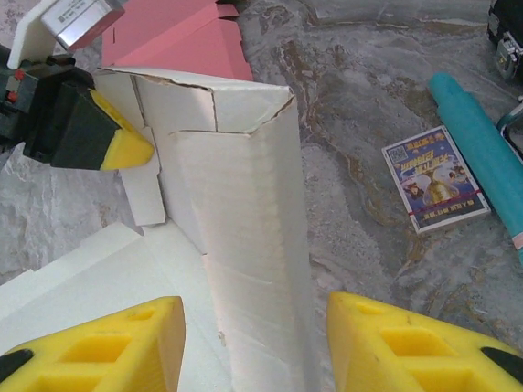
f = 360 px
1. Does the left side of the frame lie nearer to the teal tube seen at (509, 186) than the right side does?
No.
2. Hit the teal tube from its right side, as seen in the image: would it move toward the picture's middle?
Yes.
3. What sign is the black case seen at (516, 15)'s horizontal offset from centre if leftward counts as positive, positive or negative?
Negative.
